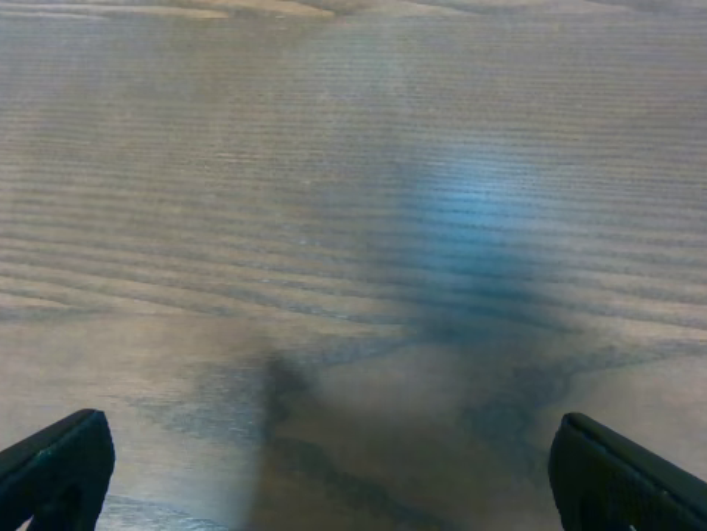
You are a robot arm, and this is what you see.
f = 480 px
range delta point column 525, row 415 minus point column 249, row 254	-32 mm
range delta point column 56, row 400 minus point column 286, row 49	-80 mm
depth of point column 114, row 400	179 mm
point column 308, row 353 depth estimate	185 mm
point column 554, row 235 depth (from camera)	203 mm
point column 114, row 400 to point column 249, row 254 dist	78 mm
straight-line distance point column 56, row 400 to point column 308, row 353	101 mm
